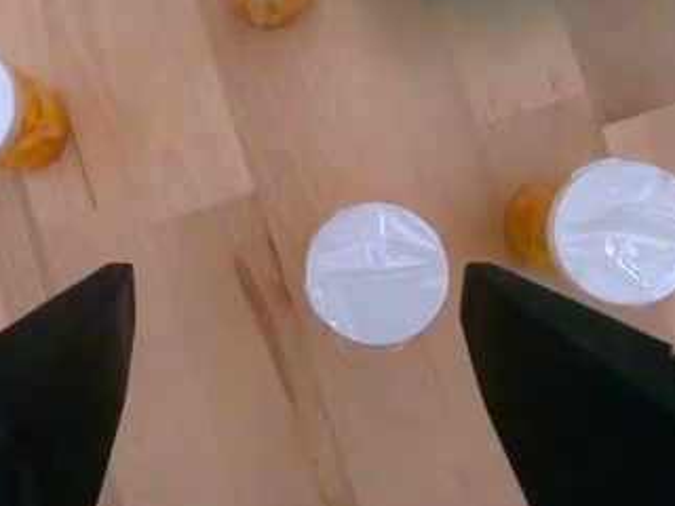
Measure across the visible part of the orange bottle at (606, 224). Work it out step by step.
Actual span ≈ 4.3 cm
Edge pixels: (578, 287), (636, 161)
Span in pixels = √((636 − 578)² + (287 − 161)²) = 139 px
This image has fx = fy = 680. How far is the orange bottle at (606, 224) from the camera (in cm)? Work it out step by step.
Depth = focal length × actual span / span in pixels = 680 × 4.3 / 139 = 21.0 cm
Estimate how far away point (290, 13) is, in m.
0.271
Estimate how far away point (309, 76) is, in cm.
28.2
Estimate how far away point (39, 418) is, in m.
0.066
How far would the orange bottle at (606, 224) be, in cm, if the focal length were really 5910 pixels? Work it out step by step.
Depth = focal length × actual span / span in pixels = 5910 × 4.3 / 139 = 182.8 cm
